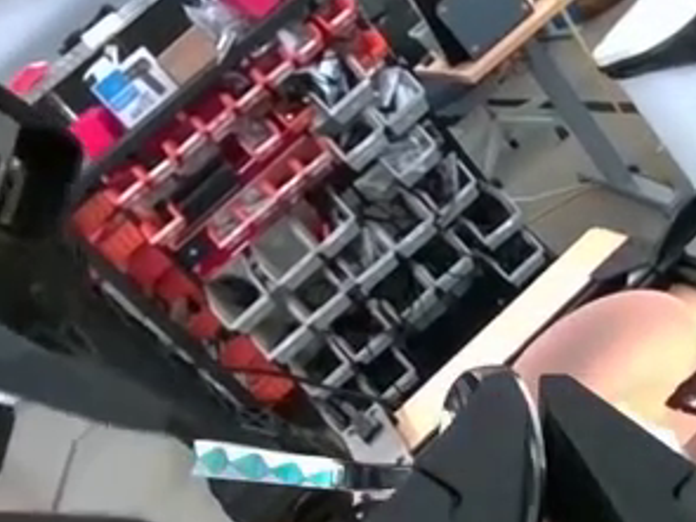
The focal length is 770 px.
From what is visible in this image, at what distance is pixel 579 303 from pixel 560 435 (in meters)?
0.641

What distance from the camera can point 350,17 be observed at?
7.140ft

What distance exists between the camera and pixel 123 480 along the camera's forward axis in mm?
3734

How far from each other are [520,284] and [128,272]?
125.1 cm

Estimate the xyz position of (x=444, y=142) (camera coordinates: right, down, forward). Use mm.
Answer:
(300, -356, 2308)

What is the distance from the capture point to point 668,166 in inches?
100.87

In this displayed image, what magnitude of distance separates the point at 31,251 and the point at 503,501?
192 mm

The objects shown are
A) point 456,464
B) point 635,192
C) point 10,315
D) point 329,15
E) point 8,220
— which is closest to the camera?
point 456,464

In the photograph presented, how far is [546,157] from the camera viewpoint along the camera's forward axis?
3376 mm

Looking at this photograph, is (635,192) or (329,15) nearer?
(329,15)

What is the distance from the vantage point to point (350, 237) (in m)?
2.274

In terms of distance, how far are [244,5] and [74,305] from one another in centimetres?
206.1

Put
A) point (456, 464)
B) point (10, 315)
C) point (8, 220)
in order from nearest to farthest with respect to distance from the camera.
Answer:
point (456, 464), point (10, 315), point (8, 220)

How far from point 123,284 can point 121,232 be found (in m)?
0.217

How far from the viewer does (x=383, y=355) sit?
2.364m

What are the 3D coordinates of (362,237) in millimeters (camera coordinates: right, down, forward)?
(51, -69, 2290)

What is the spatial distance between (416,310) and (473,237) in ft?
0.943

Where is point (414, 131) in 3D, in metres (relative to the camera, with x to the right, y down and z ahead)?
(0.202, -0.380, 2.251)

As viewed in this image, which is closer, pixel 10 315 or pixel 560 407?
pixel 560 407

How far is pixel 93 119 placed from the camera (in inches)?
86.83

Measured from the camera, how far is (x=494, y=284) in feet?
7.836

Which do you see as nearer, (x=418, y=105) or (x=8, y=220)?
(x=8, y=220)

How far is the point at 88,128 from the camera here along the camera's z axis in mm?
2210
